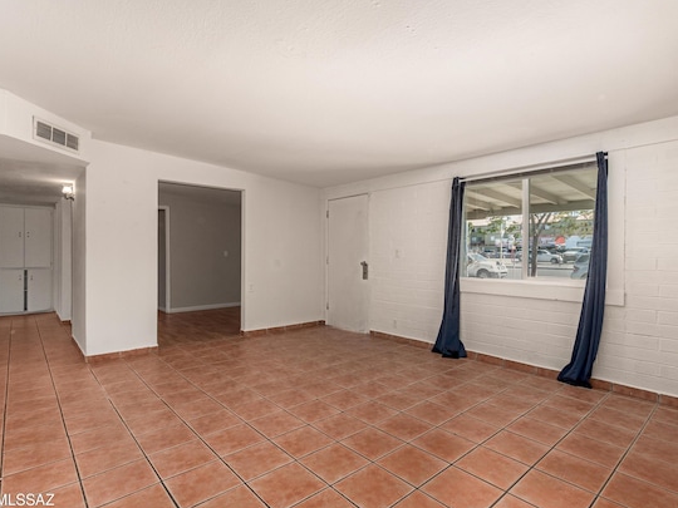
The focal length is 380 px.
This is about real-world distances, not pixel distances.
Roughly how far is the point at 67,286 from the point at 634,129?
826 centimetres

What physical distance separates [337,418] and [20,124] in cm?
346

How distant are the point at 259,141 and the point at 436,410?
3173 millimetres

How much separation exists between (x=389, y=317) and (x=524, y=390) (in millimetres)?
2338

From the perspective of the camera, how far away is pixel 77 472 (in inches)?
86.1

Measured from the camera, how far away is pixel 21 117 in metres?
3.13

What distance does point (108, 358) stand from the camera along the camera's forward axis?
173 inches

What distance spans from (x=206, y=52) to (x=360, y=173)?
340 cm

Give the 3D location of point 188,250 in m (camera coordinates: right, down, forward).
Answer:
(-3.25, -0.08, 8.27)

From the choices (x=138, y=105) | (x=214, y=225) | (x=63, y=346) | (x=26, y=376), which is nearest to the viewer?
(x=138, y=105)

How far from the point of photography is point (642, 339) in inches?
131

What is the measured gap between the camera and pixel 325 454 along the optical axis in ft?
7.75

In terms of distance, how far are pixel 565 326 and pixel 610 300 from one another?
509mm

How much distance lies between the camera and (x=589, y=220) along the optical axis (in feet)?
12.3

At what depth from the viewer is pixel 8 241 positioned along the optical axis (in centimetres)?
710

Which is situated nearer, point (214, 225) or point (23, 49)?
point (23, 49)

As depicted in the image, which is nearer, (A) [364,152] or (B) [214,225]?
(A) [364,152]

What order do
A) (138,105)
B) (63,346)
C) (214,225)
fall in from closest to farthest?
1. (138,105)
2. (63,346)
3. (214,225)

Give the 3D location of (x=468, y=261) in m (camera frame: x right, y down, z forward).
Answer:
(1.67, 0.10, 4.80)

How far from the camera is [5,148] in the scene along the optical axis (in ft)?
11.3

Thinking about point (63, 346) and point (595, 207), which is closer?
point (595, 207)

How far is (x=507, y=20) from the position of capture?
6.35ft

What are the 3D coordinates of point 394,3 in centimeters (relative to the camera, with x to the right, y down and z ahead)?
(27, -122, 183)
